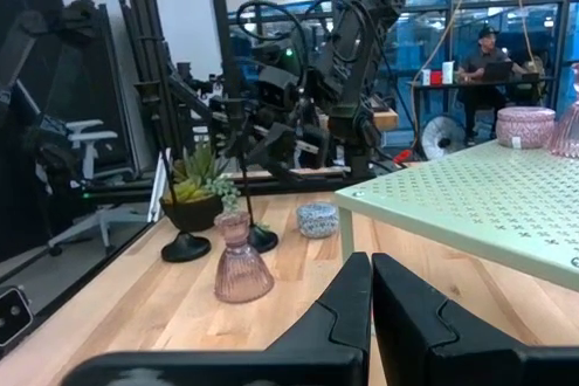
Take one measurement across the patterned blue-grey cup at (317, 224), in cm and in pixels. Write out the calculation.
True size ≈ 5.3 cm
Endpoints: (317, 202), (317, 238)
Apparent size = 238 - 202 = 36 px
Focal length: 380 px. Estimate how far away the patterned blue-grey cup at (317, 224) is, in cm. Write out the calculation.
Depth = focal length · true size / apparent size = 380 · 5.3 / 36 = 55.9 cm
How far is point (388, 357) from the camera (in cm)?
8.8
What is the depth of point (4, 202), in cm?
268.2
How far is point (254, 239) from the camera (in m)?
0.557
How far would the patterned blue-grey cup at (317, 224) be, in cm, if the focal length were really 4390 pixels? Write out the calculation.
Depth = focal length · true size / apparent size = 4390 · 5.3 / 36 = 646.3 cm
